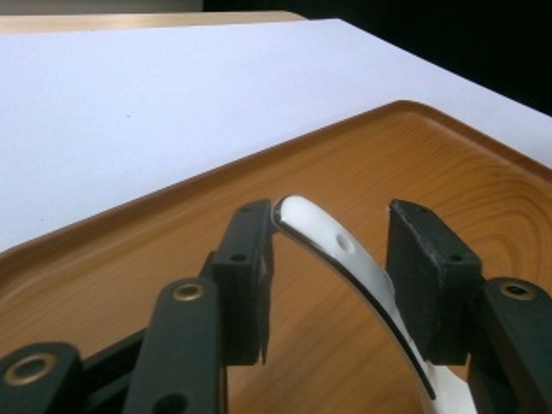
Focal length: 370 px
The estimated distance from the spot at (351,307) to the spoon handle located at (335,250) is 0.091 m.
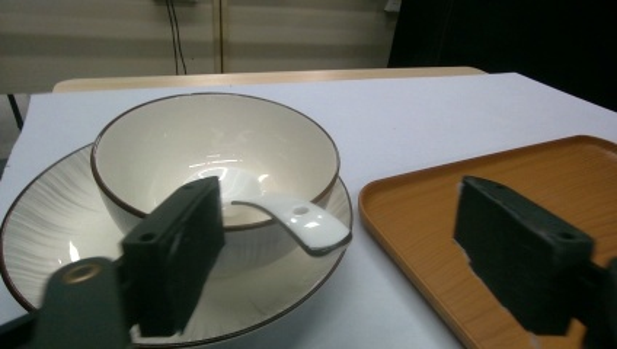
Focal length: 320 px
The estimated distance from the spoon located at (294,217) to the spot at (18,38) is 1.339 m.
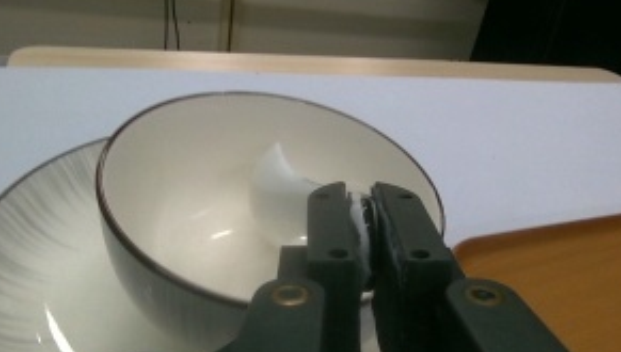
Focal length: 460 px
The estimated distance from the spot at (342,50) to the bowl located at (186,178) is 1.475 m.
